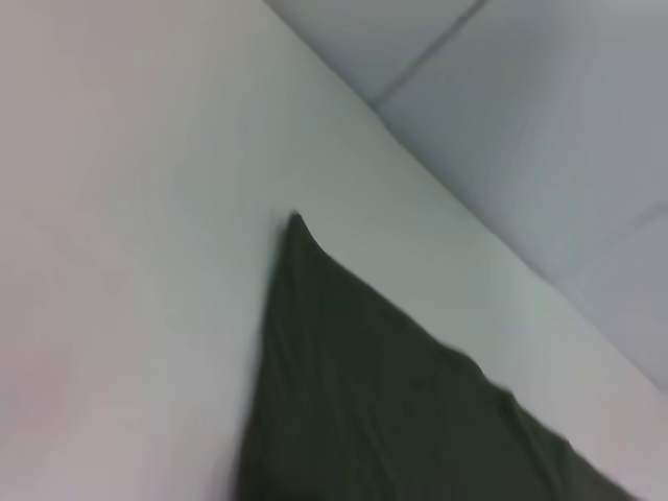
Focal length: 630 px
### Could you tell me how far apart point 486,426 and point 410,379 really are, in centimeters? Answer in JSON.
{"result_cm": 9.0}

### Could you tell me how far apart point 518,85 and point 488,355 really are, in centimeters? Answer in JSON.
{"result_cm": 35.5}

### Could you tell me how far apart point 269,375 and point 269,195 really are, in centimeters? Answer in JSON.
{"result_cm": 17.7}

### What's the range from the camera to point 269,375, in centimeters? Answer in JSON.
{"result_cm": 35.2}

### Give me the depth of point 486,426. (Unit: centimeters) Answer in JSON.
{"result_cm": 50.7}

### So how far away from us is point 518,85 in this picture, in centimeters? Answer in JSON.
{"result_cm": 77.7}

